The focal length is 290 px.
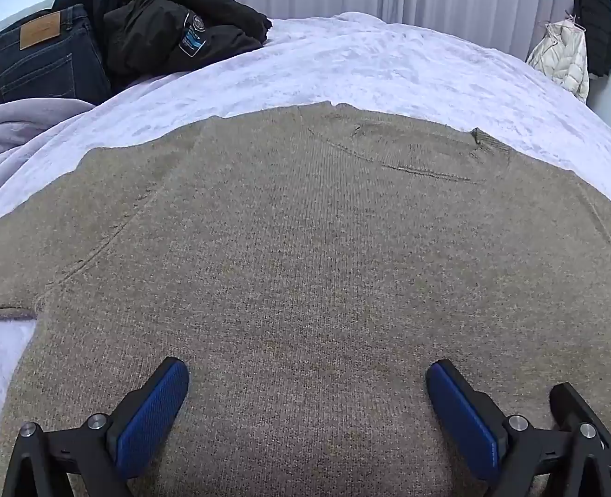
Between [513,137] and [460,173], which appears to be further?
[513,137]

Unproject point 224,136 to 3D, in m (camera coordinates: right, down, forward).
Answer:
(-0.058, -0.081, 0.190)

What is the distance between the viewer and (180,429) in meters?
0.077

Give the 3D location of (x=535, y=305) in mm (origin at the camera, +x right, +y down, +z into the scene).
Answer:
(112, 24, 104)

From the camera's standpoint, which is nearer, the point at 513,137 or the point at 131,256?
the point at 131,256

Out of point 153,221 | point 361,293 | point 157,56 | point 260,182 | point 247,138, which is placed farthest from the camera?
point 157,56

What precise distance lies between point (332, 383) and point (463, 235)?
0.102 m

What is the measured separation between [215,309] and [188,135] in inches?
5.93

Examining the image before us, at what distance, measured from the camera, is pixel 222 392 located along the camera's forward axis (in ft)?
0.280

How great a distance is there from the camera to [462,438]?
0.207 ft

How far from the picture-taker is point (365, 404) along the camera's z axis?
0.272ft

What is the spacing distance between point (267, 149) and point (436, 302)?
13.9cm

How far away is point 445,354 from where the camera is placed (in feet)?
0.308

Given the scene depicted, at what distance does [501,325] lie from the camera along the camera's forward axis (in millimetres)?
100

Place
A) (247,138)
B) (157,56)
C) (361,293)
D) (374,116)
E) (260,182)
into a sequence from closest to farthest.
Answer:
(361,293) < (260,182) < (247,138) < (374,116) < (157,56)

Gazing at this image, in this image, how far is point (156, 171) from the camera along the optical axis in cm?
16.5

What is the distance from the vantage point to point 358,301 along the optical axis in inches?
4.34

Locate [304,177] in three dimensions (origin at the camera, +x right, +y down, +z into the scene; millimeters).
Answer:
(-1, -41, 164)

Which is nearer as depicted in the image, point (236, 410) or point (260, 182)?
point (236, 410)

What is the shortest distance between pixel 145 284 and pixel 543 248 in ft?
0.710

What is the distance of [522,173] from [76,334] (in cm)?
31.0

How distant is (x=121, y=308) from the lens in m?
0.107

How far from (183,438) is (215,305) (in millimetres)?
54
